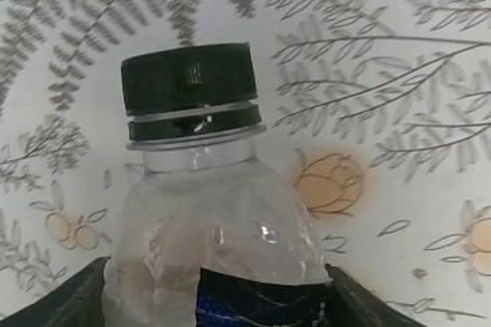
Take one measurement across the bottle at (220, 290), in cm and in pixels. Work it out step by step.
Real size: about 5.1 cm
Opposite edges: (104, 299), (328, 283)
Apparent size = sqrt((328 - 104)^2 + (299 - 283)^2) = 225 px
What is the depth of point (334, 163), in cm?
14.5
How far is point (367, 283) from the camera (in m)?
0.152
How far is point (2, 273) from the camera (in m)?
0.185
